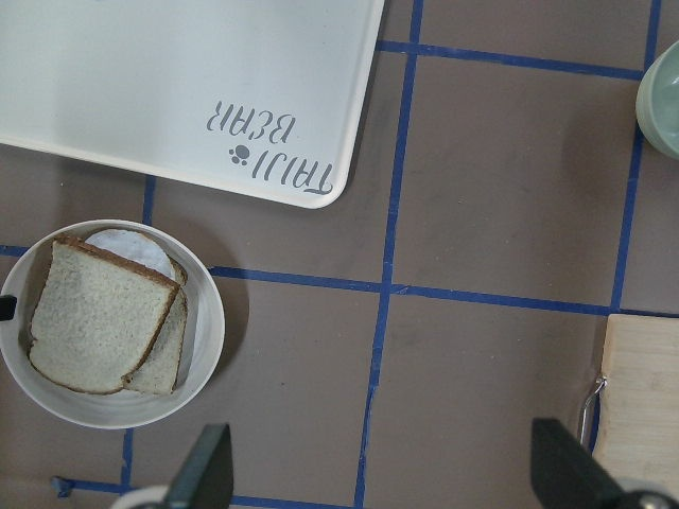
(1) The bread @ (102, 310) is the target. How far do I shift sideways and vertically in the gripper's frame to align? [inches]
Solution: 9.2 inches to the left / 1.0 inches down
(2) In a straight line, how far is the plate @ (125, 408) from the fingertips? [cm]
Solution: 41.5 centimetres
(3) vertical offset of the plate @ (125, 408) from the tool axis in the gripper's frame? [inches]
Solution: 5.2 inches down
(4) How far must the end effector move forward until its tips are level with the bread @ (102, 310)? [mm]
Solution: 292 millimetres
